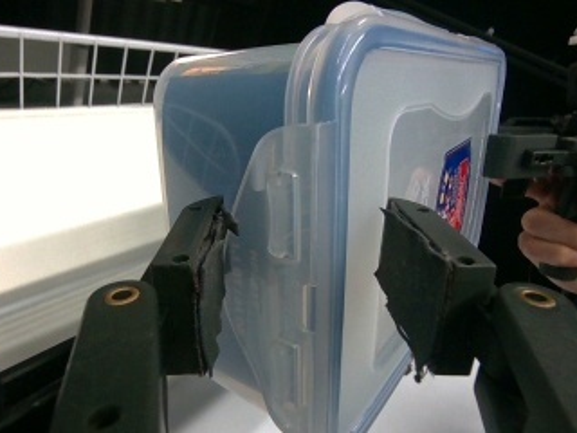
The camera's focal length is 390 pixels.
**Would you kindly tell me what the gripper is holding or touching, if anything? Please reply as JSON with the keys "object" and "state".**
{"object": "clear plastic container with a clip-on lid", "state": "between the jaws, but whether they are touching it is unclear"}

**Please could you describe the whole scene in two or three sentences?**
A translucent plastic container with a clip-on lid and a blue and red label stands on its side between two dark gripper jaws with ragged pads. To the left are a bright white surface and a white wire grid, and the background is mostly dark. On the right, part of a hand can be seen near another dark mechanical part.

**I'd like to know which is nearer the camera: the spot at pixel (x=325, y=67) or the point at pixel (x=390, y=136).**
the spot at pixel (x=325, y=67)

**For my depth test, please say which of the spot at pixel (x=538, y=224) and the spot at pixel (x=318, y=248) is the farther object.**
the spot at pixel (x=538, y=224)

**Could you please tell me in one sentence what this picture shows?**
A clear plastic container with a clip-on lid and bluish edges sits between the two dark jaws of a gripper.

